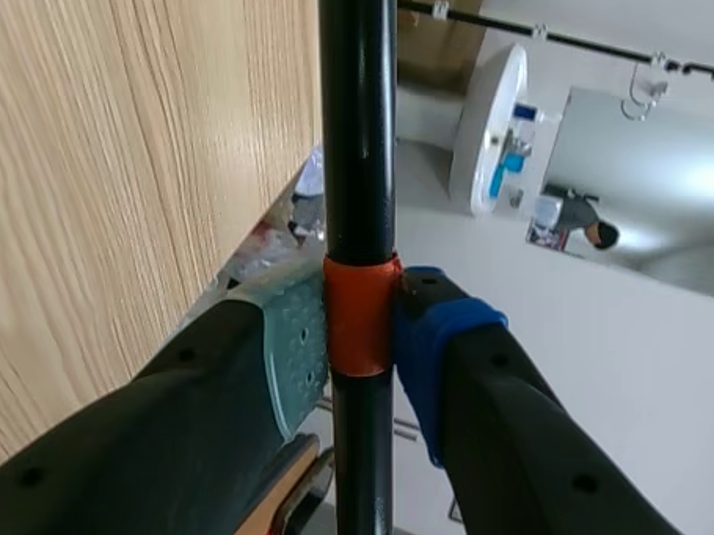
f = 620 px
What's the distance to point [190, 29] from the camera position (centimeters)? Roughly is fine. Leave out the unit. 26
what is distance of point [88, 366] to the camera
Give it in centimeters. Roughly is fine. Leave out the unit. 27
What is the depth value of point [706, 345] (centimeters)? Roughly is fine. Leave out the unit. 206
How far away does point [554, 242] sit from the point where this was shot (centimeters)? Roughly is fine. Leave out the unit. 221
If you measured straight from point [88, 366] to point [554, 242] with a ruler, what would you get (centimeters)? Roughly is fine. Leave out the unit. 212
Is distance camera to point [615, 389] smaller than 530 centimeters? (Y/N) Y
